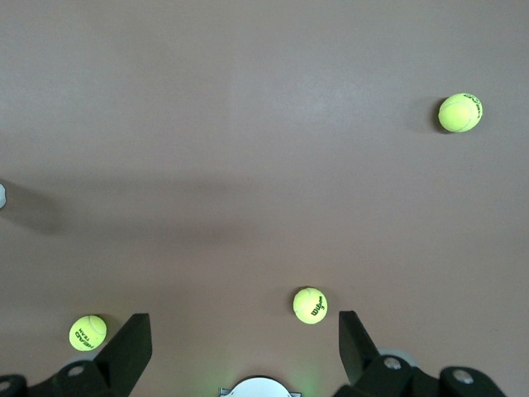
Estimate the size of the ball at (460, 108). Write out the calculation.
Physical size ≈ 6.5 cm
Edge pixels: (460, 93), (460, 131)
Size in pixels = 131 − 93 = 38 px
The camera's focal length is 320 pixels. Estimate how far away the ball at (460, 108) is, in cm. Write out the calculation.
Depth = focal length × physical size ÷ size in pixels = 320 × 6.5 ÷ 38 = 54.7 cm
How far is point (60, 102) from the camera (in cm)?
59.6
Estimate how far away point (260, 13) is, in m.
0.559
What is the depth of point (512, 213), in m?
0.630
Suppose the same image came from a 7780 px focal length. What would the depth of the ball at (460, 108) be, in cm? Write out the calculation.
Depth = focal length × physical size ÷ size in pixels = 7780 × 6.5 ÷ 38 = 1330.8 cm
